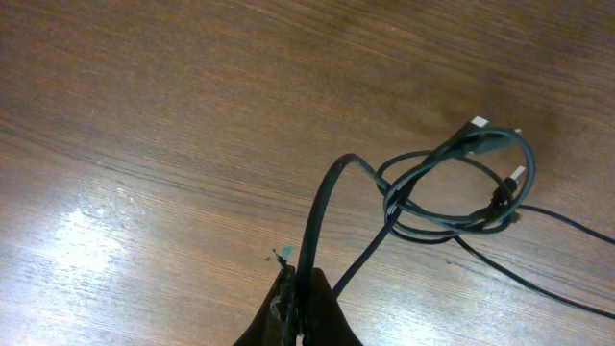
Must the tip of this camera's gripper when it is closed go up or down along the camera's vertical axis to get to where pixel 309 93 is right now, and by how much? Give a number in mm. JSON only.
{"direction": "up", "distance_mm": 100}

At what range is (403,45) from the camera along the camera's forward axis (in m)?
0.249

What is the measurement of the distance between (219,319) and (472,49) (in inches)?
13.59

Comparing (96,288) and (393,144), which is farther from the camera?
(96,288)

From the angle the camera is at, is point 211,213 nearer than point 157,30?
No

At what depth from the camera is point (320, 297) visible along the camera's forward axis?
0.240 feet

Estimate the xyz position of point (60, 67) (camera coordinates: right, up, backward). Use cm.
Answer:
(-21.1, 9.0, -26.3)

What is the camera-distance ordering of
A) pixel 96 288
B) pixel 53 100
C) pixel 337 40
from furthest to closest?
pixel 96 288, pixel 53 100, pixel 337 40

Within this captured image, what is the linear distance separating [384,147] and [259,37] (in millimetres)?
138

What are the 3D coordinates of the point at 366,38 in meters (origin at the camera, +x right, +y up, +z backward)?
(0.047, 0.108, -0.248)

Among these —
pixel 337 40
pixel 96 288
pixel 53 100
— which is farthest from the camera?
pixel 96 288

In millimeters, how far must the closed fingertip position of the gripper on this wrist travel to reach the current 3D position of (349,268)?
218

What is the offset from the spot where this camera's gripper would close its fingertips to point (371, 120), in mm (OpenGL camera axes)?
(55, 79, -170)

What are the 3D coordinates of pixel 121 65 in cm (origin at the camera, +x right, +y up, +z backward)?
(-15.7, 9.1, -26.1)

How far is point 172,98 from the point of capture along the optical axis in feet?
0.873

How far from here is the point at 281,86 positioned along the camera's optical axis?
0.261 m

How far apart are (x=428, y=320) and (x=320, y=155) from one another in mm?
203

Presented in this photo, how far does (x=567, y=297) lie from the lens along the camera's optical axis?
11.88 inches

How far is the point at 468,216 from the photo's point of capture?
27.9 cm

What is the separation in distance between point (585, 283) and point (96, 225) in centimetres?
47.5

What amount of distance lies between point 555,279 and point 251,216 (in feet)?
0.978

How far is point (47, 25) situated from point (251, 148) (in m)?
0.193

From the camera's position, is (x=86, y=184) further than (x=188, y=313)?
No

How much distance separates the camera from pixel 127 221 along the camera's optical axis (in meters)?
0.298

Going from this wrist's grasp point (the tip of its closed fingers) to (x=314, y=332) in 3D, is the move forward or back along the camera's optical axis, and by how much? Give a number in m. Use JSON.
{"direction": "back", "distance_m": 0.035}

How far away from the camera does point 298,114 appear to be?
266 millimetres

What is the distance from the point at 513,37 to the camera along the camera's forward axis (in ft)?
0.801
